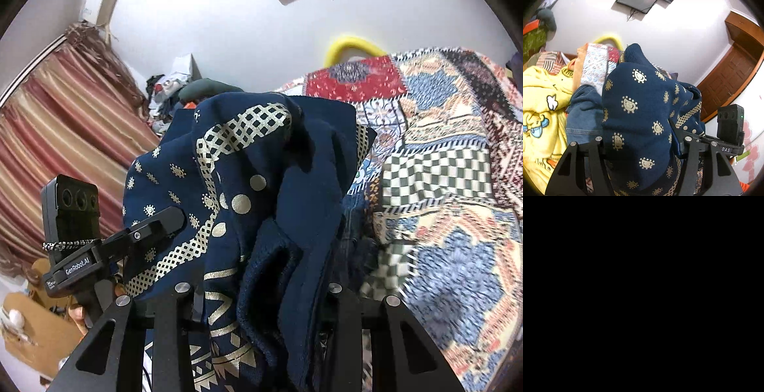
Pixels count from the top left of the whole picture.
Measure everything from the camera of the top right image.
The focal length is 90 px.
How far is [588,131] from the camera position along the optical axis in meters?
0.199

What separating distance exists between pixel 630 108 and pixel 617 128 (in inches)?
0.76

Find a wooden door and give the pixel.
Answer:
(734, 72)

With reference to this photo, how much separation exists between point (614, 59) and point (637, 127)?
0.384m

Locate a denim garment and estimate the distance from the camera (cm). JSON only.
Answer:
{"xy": [583, 114], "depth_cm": 20.5}

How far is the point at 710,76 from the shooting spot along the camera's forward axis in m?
1.674

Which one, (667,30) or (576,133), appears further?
(667,30)

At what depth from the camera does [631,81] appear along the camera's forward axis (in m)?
0.078

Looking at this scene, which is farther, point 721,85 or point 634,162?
point 721,85

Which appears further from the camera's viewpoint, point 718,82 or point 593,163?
point 718,82

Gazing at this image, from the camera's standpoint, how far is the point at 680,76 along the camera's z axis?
172.8 centimetres

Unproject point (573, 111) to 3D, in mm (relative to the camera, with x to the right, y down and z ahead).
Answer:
(-191, 39, 198)

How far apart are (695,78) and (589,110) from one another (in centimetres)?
218.0

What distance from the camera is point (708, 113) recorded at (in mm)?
1615

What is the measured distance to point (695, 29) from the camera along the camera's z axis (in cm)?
95.1

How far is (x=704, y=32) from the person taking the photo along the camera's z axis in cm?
98.0

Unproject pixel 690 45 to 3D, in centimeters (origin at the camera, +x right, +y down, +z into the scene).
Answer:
(76.8, -84.0, 118.2)

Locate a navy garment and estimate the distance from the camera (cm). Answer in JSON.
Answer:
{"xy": [637, 108], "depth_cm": 7.6}

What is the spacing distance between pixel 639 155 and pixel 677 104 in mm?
78

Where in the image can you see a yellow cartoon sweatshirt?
(542, 98)

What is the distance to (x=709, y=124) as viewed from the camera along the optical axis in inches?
44.14
